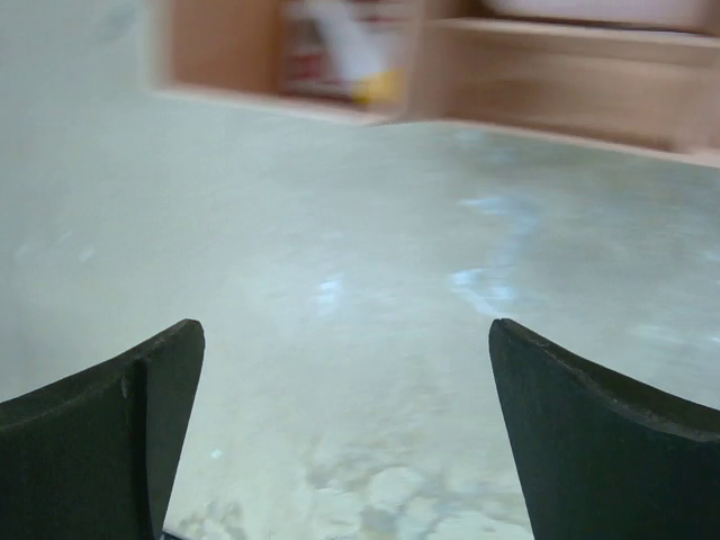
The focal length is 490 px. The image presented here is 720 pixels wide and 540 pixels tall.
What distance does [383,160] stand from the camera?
228 millimetres

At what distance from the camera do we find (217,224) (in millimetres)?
278

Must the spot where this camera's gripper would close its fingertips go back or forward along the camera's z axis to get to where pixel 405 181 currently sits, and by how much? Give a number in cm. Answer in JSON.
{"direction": "forward", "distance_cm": 7.8}

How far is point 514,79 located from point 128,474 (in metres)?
0.189

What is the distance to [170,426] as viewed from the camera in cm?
12.1

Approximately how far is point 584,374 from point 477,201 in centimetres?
12.9

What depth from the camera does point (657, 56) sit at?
17.7 cm

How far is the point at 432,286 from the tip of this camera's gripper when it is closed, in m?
0.096

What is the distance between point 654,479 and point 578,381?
1.01 inches

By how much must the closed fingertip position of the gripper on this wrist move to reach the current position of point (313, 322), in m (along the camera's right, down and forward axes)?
(-0.022, 0.011, 0.121)

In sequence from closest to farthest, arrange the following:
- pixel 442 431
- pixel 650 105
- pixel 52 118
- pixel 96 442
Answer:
pixel 96 442, pixel 650 105, pixel 442 431, pixel 52 118

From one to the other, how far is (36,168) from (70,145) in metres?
0.041

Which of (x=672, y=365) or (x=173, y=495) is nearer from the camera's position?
(x=672, y=365)

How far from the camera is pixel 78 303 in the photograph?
1.145 feet

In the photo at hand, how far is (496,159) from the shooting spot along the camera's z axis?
0.685ft

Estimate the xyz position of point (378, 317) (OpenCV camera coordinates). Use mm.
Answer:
(9, 25, 253)

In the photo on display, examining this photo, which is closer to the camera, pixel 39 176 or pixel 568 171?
pixel 568 171

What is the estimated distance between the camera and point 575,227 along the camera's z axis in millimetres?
204

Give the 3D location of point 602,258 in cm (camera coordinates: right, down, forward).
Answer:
(10.0, -0.5, 20.3)

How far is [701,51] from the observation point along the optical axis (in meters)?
0.172

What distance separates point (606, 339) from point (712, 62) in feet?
0.364

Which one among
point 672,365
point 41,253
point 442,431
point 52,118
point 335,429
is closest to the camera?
point 672,365

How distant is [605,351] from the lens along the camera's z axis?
21.3cm

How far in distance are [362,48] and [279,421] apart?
0.709ft

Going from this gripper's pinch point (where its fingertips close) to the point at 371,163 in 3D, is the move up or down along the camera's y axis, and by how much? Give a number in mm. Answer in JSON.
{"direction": "up", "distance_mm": 68}

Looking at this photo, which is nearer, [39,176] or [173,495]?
[39,176]

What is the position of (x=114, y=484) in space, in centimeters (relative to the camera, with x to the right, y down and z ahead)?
(-4.7, 4.1, 9.2)
